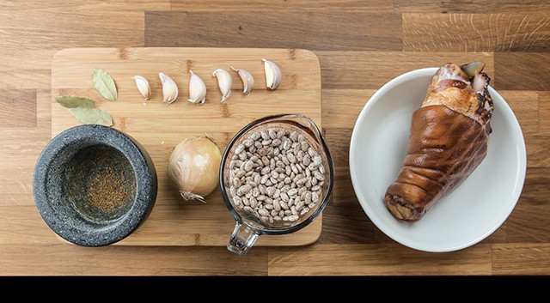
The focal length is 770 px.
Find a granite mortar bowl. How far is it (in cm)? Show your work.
Pixel: (94, 184)
Edges: (33, 178), (156, 192)
Apparent size = √((156 - 33)² + (192 - 178)²) = 124 px
Actual size ≈ 14.8 cm
Depth = focal length × actual size / apparent size = 770 × 14.8 / 124 = 91.9 cm
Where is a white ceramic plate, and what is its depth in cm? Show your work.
Pixel: (458, 205)
Edges: (355, 124), (508, 214)
Apparent size = √((508 - 355)² + (214 - 124)²) = 178 px
Actual size ≈ 23.3 cm
Depth = focal length × actual size / apparent size = 770 × 23.3 / 178 = 100.8 cm
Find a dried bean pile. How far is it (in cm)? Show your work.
Pixel: (276, 176)
Edges: (232, 157), (322, 195)
Apparent size = √((322 - 232)² + (195 - 157)²) = 98 px
Actual size ≈ 11.9 cm
Depth = focal length × actual size / apparent size = 770 × 11.9 / 98 = 93.5 cm
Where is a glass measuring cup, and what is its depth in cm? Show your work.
Pixel: (256, 221)
Edges: (235, 251), (311, 119)
Apparent size = √((311 - 235)² + (251 - 119)²) = 152 px
Actual size ≈ 18.5 cm
Depth = focal length × actual size / apparent size = 770 × 18.5 / 152 = 93.7 cm
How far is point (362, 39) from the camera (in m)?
1.048
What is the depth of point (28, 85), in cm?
103.0
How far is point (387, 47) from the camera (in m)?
1.049
